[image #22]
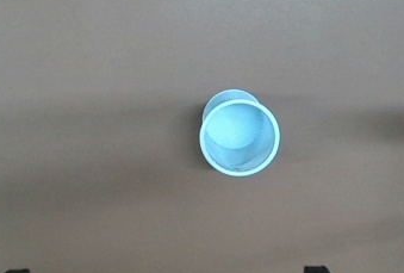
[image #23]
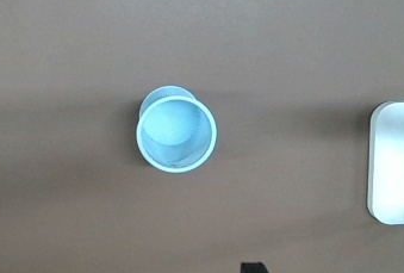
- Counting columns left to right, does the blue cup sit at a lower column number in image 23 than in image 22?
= yes
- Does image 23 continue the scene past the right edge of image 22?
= yes
